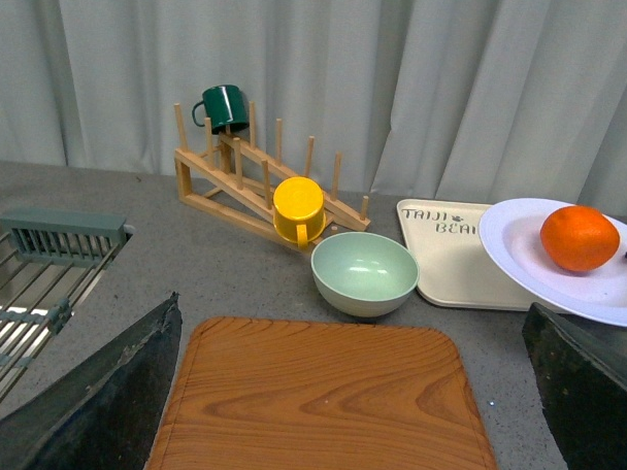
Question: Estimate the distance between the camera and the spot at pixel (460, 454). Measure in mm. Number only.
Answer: 365

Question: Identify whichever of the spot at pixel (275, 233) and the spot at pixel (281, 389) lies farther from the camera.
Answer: spot at pixel (275, 233)

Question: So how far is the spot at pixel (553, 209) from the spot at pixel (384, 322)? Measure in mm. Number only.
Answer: 296

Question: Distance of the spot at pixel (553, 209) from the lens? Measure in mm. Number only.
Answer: 578

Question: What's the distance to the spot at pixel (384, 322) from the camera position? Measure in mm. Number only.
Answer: 511

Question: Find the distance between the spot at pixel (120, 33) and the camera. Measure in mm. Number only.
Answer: 682

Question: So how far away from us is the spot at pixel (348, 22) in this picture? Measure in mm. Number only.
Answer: 630

